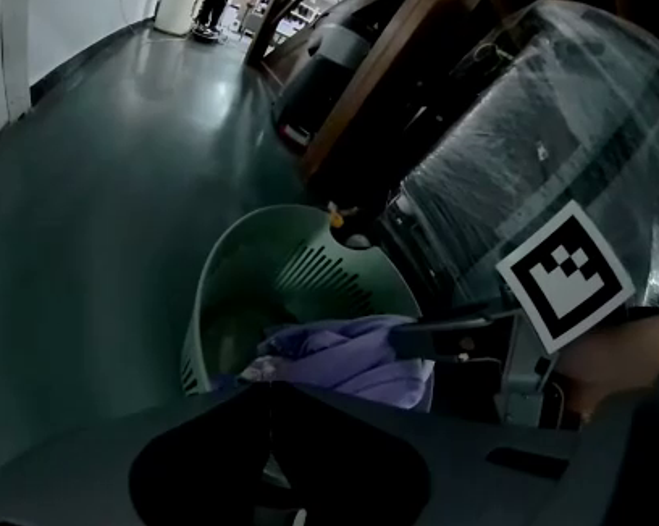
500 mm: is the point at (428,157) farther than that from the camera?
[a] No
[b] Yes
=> b
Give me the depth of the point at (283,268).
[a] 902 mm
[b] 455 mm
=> b
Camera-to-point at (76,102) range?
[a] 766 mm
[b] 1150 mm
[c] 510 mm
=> c
